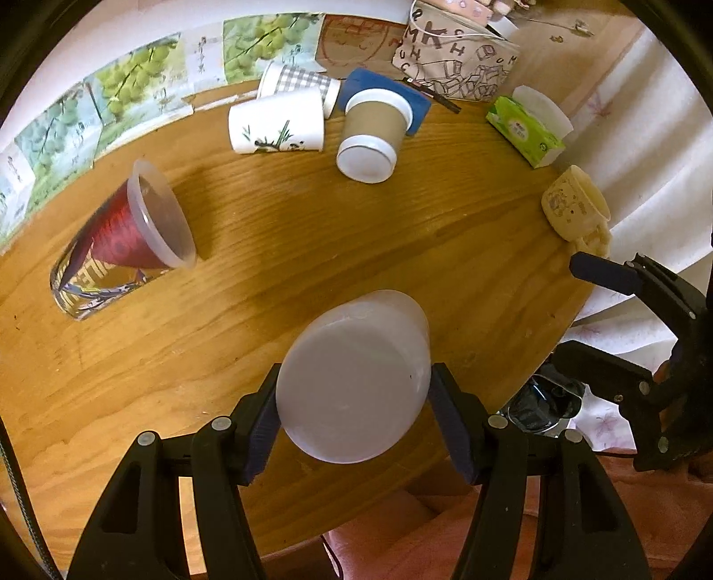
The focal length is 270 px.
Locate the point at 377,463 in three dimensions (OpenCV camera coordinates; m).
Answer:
(0.014, 0.115, 0.167)

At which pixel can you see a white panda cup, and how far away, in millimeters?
[275,124], 194 millimeters

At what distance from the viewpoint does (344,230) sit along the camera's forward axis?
22.4 cm

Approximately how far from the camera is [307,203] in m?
0.226

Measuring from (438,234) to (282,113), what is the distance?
0.180 m

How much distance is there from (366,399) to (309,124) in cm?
21.8

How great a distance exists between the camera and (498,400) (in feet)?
0.667

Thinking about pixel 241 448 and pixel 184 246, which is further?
pixel 184 246

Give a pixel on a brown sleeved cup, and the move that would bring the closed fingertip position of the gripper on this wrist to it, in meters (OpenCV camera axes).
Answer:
(370,134), offset (0.011, -0.173, 0.070)

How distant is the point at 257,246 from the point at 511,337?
0.238 metres

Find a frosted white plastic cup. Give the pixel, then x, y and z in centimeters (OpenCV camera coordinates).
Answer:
(351, 374), at (-0.2, 2.3, 7.9)

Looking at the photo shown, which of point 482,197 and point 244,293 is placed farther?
point 482,197

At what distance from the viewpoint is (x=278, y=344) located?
18.1cm

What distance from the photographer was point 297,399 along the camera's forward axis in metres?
0.084

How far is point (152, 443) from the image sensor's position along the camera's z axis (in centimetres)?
5.5

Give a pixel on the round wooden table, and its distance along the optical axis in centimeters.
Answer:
(312, 231), 21.7 centimeters

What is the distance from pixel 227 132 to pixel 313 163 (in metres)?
0.113

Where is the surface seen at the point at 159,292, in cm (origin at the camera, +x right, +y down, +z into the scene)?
(-15.2, -0.5, 17.1)

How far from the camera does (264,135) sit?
7.84 inches

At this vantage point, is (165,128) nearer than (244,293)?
No

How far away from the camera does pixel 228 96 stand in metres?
0.262

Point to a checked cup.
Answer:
[298,84]
